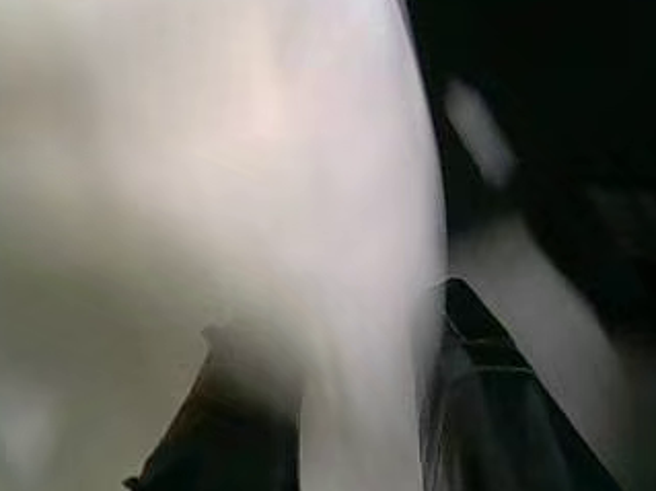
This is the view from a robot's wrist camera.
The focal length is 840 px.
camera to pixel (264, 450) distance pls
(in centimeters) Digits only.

7.8

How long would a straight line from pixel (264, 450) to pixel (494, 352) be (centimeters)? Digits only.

2.6

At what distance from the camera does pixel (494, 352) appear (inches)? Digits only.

3.5

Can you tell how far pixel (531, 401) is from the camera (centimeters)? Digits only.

8.0

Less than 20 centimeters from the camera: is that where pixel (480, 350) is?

Yep

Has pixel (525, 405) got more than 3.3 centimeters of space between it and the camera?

Yep

